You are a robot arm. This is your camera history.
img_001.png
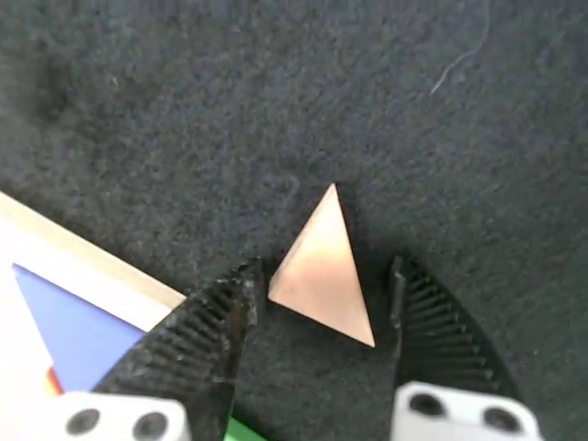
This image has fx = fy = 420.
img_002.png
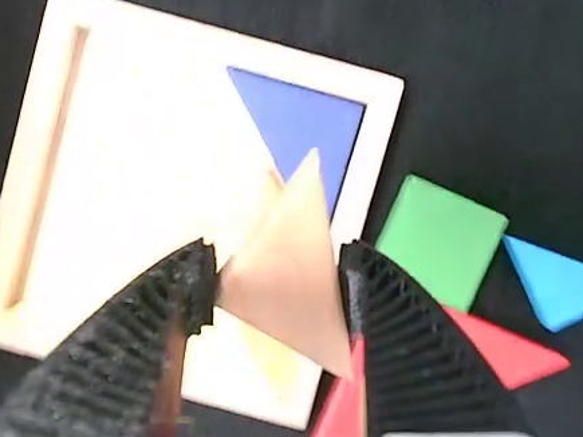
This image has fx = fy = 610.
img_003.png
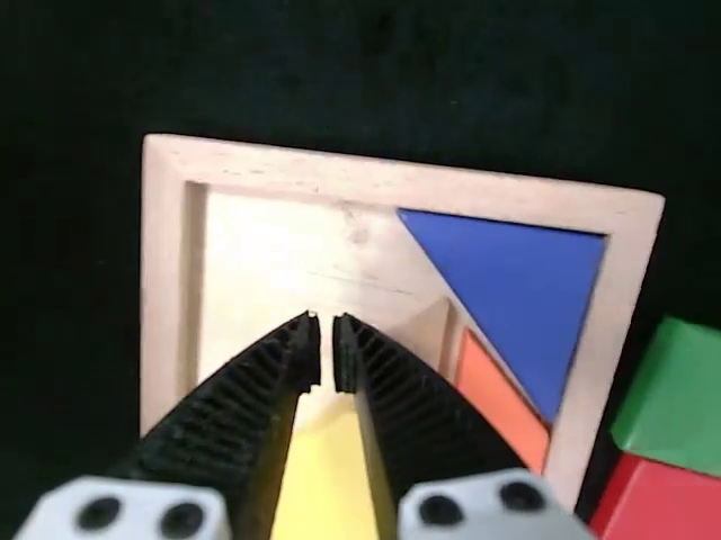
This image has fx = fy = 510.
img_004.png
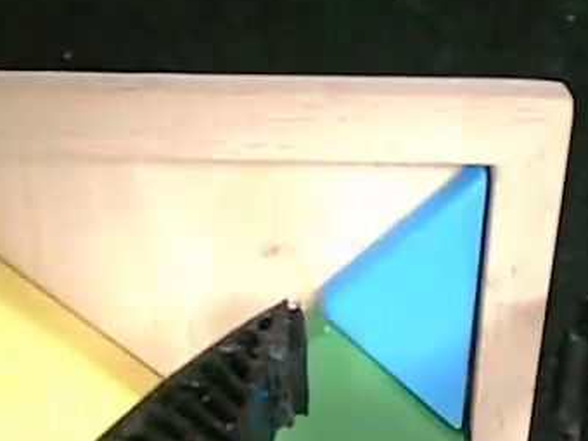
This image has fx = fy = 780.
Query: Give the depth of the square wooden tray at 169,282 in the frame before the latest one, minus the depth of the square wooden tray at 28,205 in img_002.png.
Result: -73 mm
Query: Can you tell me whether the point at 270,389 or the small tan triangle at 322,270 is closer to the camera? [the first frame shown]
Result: the small tan triangle at 322,270
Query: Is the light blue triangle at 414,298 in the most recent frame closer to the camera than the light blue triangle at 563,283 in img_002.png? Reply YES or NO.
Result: YES
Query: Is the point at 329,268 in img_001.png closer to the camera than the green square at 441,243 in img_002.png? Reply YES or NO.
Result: YES
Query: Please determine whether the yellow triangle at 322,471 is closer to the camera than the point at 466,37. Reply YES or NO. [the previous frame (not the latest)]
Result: NO
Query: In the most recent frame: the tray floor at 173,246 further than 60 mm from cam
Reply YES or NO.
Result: YES
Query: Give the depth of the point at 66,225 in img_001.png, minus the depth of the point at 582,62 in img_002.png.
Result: -100 mm
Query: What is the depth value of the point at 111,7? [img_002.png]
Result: 201 mm
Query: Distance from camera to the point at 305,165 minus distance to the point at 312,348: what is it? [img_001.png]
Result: -22 mm
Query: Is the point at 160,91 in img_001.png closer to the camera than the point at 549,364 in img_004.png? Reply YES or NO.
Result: YES
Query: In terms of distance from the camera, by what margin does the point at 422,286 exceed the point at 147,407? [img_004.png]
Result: 27 mm
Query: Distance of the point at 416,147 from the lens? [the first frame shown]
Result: 107 mm
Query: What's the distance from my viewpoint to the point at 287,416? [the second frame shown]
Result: 216 mm
